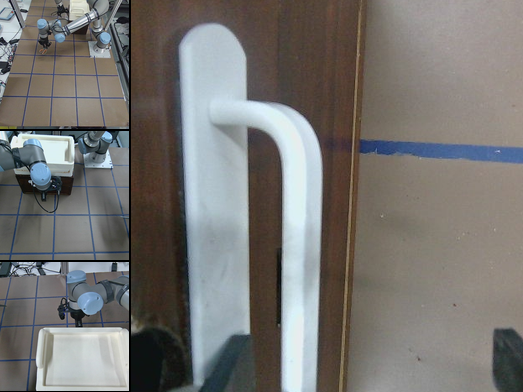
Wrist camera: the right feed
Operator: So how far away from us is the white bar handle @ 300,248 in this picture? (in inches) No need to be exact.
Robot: 4 in
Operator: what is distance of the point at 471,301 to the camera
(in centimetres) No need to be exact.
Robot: 26 cm
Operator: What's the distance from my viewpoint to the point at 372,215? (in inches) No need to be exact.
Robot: 11 in
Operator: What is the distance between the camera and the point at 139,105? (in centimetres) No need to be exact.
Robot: 10 cm
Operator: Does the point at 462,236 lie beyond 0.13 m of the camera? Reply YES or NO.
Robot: YES
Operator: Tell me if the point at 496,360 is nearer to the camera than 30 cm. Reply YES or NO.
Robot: YES
